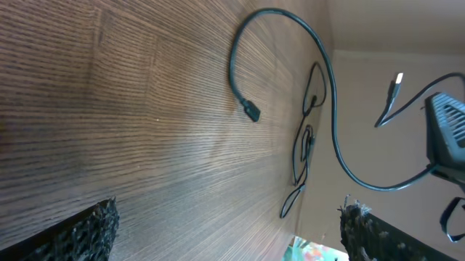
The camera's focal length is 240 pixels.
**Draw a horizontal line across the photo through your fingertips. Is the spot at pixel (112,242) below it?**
Yes.

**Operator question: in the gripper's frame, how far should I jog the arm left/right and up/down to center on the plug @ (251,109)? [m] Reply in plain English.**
The in-plane displacement from the gripper axis to the plug @ (251,109) amounts to 0.022 metres to the right and 0.029 metres down.

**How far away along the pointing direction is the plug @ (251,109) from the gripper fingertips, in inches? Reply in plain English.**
In the gripper's forward direction, the gap from the tips to the plug @ (251,109) measures 7.7 inches.

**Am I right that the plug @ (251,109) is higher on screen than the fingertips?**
Yes.

